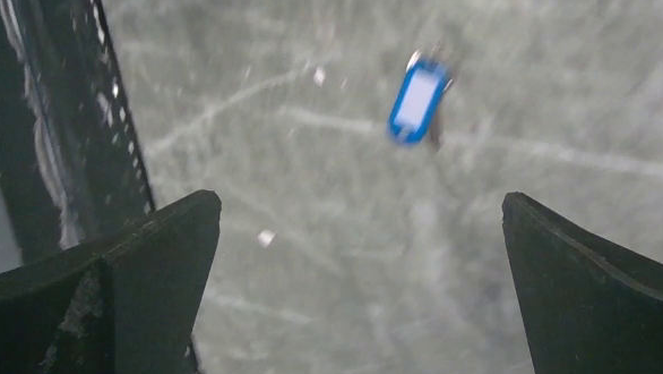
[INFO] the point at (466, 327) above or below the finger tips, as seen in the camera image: below
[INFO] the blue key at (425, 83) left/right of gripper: right
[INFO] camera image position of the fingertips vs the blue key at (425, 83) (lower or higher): lower
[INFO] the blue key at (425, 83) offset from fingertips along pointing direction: 4.6 inches
